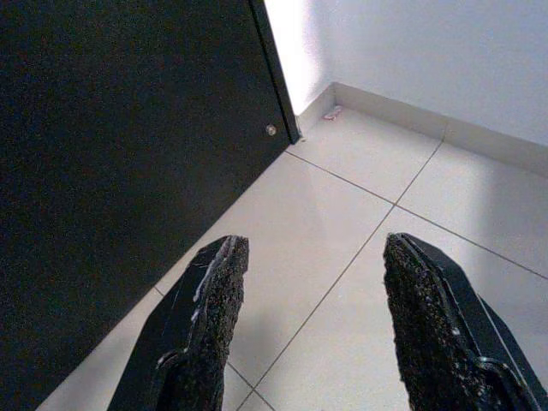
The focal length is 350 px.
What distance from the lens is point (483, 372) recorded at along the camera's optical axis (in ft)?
0.202

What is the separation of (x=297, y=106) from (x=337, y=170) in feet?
0.790

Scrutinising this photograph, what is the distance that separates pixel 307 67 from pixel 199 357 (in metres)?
1.069

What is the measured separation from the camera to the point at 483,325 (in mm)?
67

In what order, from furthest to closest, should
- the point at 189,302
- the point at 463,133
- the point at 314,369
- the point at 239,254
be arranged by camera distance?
the point at 463,133
the point at 314,369
the point at 239,254
the point at 189,302

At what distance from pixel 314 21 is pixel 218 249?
1.026 metres

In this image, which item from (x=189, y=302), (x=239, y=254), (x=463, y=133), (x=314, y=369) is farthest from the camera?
(x=463, y=133)

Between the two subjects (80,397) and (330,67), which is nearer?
(80,397)

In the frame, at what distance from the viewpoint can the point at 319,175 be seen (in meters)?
1.060

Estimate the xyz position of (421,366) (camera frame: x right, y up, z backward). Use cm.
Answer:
(3.3, -3.8, -7.7)

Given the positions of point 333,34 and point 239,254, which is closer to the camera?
point 239,254

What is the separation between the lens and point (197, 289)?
0.079 m

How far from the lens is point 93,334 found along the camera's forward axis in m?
0.879

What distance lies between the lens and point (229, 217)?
3.447 feet

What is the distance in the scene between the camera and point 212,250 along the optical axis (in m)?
0.095

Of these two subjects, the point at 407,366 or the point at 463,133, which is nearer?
the point at 407,366

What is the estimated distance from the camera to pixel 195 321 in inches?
2.82

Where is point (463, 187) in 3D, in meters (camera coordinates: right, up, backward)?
(0.499, 0.028, -0.920)

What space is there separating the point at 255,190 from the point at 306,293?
0.374m

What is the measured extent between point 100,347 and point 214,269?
3.296 feet

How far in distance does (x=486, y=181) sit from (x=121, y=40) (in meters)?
0.921

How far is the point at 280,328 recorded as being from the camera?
0.832m

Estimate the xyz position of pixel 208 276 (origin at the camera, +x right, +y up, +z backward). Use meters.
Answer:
(-0.017, -0.019, -0.084)
